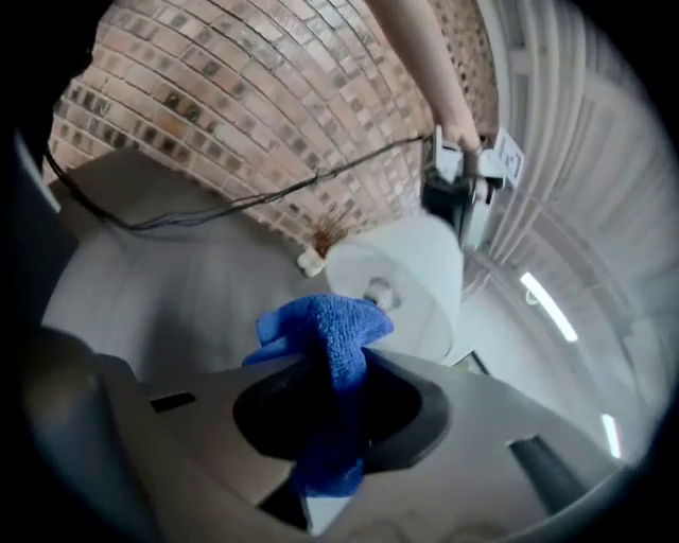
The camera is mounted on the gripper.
### From the camera's point of view, is pixel (476, 332) or pixel (470, 270) farther away?
1. pixel (470, 270)
2. pixel (476, 332)
1

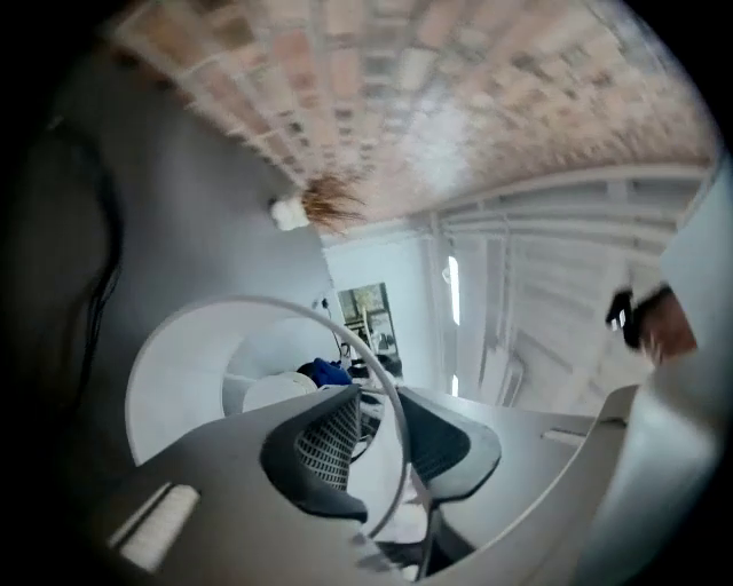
### From the camera's point of view, is pixel (434, 343) or pixel (286, 332) farther away?
1. pixel (286, 332)
2. pixel (434, 343)
2

